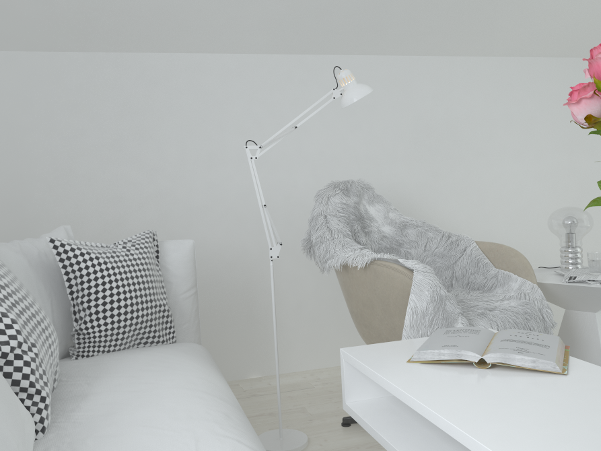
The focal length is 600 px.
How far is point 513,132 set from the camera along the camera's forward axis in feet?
11.2

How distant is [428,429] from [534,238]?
7.88ft

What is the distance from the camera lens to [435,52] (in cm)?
322

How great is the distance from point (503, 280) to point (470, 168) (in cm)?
115

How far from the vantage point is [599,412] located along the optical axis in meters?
1.05

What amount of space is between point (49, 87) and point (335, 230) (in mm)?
1487

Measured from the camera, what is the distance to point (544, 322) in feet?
7.19

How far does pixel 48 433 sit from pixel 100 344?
24.2 inches

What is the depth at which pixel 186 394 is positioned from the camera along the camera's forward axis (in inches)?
56.3

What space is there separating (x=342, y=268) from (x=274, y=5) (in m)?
1.30

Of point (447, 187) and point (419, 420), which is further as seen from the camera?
point (447, 187)

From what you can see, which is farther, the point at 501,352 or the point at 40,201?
the point at 40,201

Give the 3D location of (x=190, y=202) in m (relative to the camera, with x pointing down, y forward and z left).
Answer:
(-0.11, 2.90, 0.53)

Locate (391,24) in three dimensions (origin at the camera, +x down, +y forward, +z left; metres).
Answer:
(-1.00, 2.97, -0.45)

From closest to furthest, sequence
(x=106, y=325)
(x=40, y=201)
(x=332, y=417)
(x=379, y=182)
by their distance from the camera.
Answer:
(x=106, y=325) < (x=332, y=417) < (x=40, y=201) < (x=379, y=182)

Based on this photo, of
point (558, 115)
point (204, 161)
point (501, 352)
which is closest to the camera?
point (501, 352)

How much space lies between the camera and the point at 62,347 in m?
1.83

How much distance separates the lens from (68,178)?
274 cm

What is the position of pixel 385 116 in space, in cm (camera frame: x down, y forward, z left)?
(-58, 318, -45)

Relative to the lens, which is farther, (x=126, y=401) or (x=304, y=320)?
(x=304, y=320)

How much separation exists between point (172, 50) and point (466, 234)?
185 centimetres

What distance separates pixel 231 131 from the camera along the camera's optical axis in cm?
294

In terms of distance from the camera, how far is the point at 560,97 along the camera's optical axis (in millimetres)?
3487
